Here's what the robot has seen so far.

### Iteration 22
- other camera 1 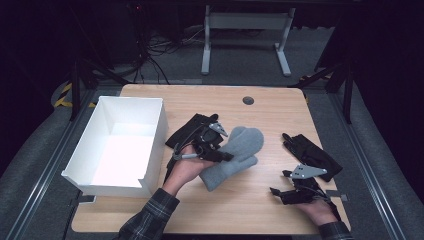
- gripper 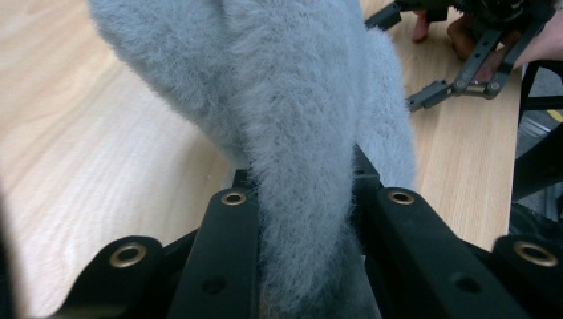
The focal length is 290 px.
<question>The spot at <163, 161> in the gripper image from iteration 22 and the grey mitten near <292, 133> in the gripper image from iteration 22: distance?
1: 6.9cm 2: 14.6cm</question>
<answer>2</answer>

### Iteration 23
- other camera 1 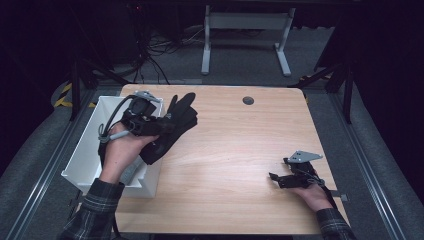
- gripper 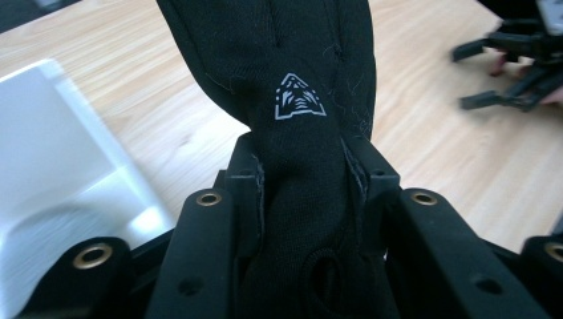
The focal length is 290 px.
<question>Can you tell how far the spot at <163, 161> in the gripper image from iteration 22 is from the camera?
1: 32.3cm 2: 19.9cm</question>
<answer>2</answer>
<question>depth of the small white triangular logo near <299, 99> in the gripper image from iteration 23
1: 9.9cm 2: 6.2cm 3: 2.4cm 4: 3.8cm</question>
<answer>1</answer>
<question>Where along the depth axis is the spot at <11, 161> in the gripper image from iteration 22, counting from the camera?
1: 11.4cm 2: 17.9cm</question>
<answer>2</answer>
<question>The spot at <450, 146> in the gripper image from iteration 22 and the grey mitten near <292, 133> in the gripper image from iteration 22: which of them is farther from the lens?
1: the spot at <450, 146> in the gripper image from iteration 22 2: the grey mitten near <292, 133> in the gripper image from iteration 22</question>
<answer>1</answer>
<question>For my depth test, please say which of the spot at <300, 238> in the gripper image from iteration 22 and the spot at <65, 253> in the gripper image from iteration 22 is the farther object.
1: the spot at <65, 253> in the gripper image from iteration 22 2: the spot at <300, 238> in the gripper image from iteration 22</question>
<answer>1</answer>
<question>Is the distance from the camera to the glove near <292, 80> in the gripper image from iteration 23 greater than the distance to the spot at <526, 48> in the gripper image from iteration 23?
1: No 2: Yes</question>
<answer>1</answer>
